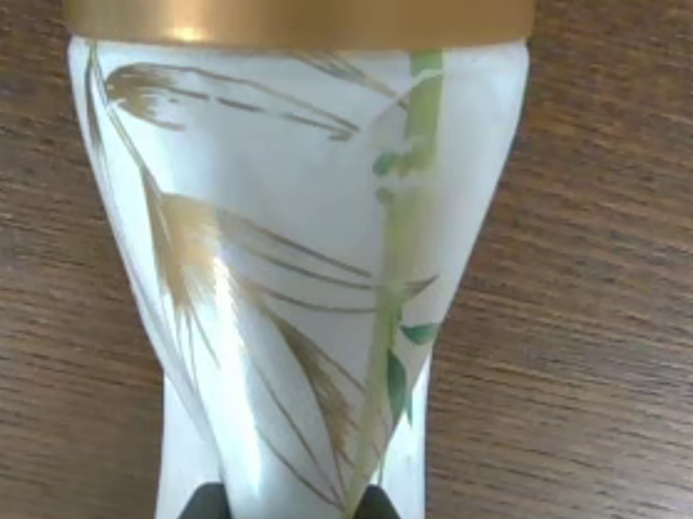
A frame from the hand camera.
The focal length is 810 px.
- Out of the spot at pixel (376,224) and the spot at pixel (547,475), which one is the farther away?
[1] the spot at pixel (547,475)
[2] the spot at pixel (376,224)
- 1
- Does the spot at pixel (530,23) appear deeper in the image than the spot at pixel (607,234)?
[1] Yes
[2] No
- 2
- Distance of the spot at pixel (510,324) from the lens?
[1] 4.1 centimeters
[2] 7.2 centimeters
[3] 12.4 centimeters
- 3
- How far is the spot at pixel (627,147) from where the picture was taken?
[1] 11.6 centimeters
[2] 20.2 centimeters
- 1
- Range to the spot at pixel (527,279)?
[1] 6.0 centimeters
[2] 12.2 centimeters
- 2
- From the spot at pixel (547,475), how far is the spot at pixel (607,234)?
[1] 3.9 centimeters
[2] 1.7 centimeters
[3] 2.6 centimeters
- 1
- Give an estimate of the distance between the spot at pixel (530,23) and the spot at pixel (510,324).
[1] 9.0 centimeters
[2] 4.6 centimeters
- 2
